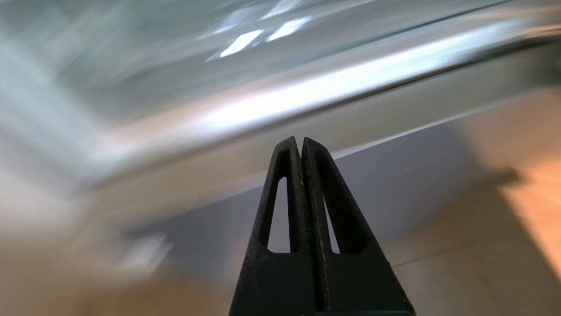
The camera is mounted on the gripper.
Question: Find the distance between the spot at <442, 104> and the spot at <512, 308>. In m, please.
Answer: 0.836 m

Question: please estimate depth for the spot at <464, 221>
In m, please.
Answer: 1.023 m

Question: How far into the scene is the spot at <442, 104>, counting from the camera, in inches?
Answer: 14.7 in

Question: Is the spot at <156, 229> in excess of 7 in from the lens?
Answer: Yes

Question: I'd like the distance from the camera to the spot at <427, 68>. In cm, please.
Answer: 37.7 cm

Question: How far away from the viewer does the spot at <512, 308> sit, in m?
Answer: 0.918 m

